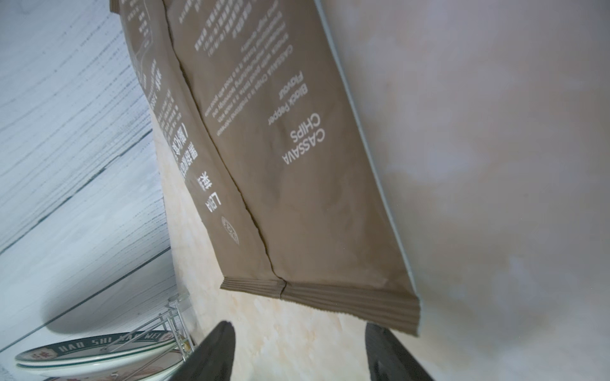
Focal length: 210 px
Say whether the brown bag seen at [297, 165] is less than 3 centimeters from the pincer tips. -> no
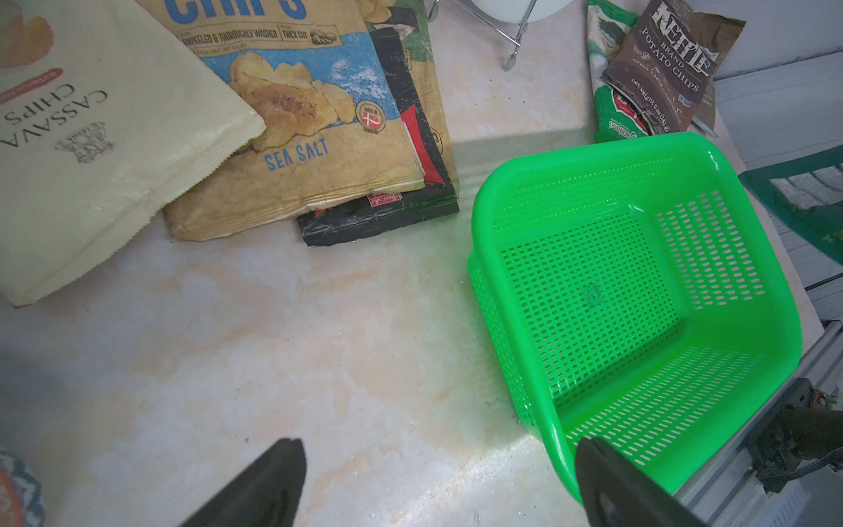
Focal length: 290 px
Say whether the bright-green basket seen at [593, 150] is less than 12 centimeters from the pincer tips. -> no
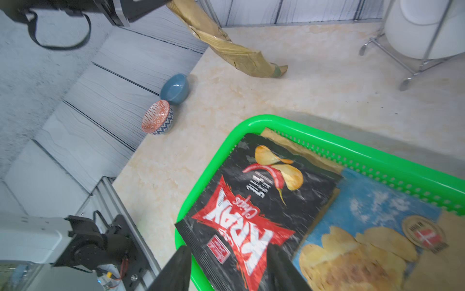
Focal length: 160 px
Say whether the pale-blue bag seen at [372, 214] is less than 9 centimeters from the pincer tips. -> no
